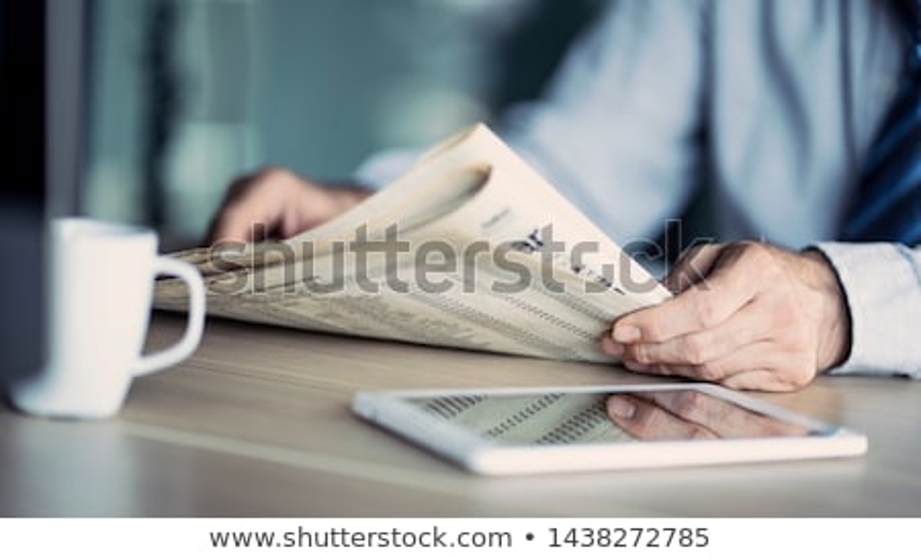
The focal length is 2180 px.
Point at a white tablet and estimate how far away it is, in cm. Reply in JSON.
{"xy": [602, 428], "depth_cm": 102.8}
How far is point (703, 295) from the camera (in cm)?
121.0
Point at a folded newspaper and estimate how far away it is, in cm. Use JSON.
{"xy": [439, 265], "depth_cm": 114.8}
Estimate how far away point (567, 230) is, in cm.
110.9
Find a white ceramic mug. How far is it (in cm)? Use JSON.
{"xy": [103, 318], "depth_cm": 100.7}
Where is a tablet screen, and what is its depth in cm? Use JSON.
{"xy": [602, 418], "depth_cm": 104.8}
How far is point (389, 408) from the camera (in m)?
1.035
